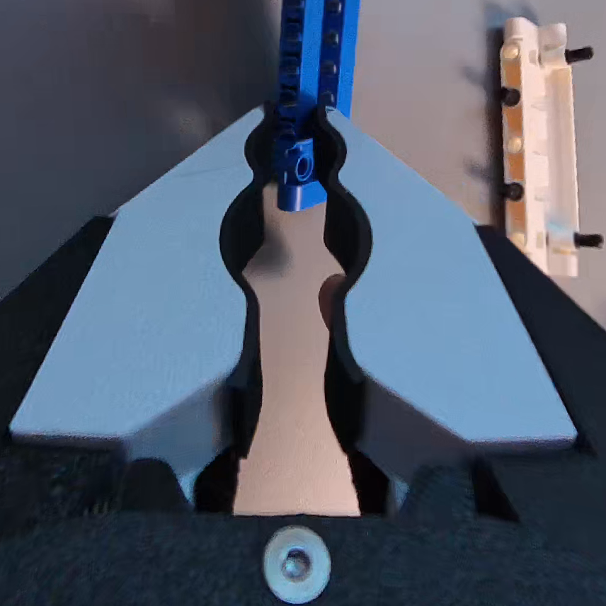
- How much distance lies between the spot at pixel (190, 294) and the spot at pixel (112, 464), point to point (mm)?
- Approx. 25mm.
- Is the spot at pixel (190, 294) further away from the camera than the spot at pixel (464, 76)? Reply YES or NO.
- NO.
- Determine whether the spot at pixel (333, 237) or the spot at pixel (181, 362) is closer to the camera.
- The spot at pixel (181, 362).
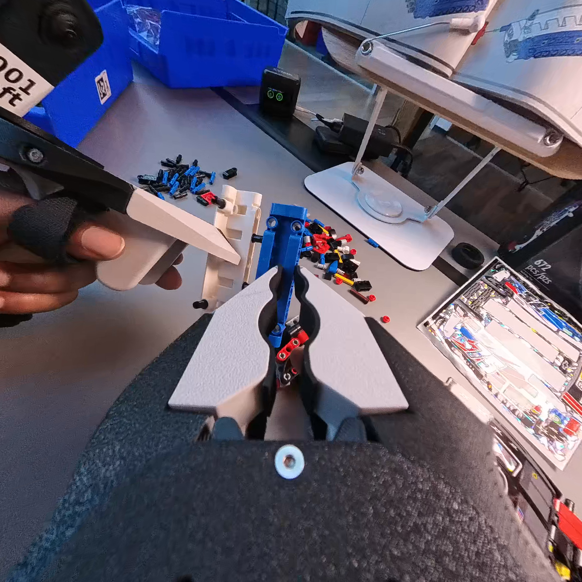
- How much distance lies between the spot at pixel (319, 186) and the spot at pixel (487, 322), point to point (mm)?
- Approx. 288mm.
- Is the spot at pixel (75, 398) further away from the camera than the spot at pixel (203, 359)? Reply YES or NO.
- YES.
- Determine whether the spot at pixel (36, 378) or the spot at pixel (351, 203) is closer to the camera.
- The spot at pixel (36, 378).
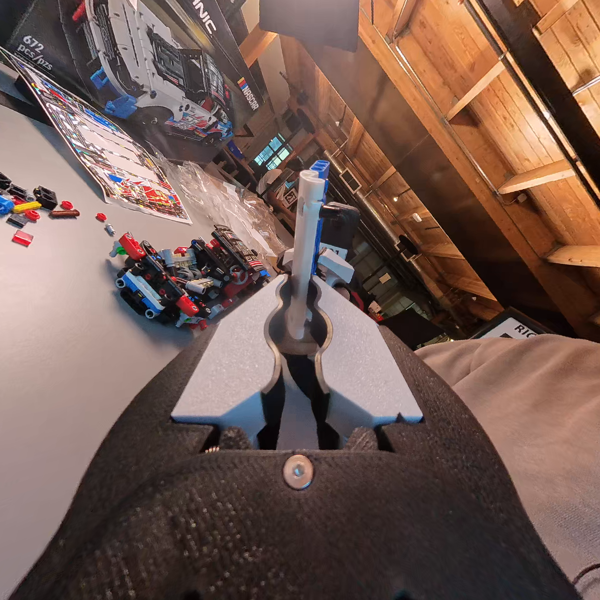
- How much distance lies between the spot at pixel (353, 61) and the spot at pixel (561, 230), point to point (mm)?
- Approx. 3699mm.
- Is the spot at pixel (353, 61) further away from the camera than the spot at pixel (524, 30)? Reply YES or NO.
- YES.
- Determine whether the spot at pixel (563, 160) or the spot at pixel (564, 110) is closer to the camera.
- The spot at pixel (564, 110).
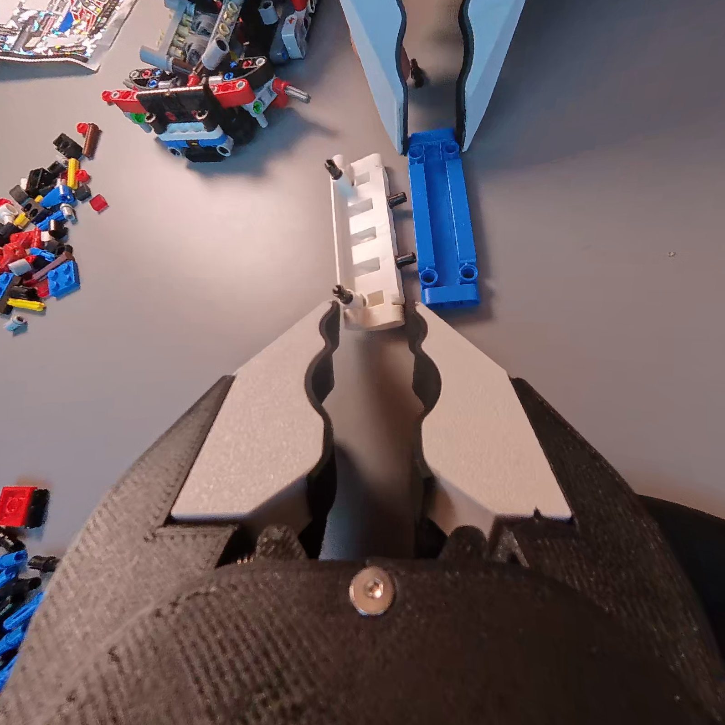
- How much distance lies between the spot at pixel (460, 84) and the spot at pixel (451, 276), point to point (mm)?
- Approx. 81mm.
- Is the spot at pixel (443, 513) further away from the camera than the spot at pixel (451, 276)? Reply YES or NO.
- NO.
- Determine whether the spot at pixel (460, 84) or the spot at pixel (330, 182) is closer to the camera.
- The spot at pixel (460, 84).
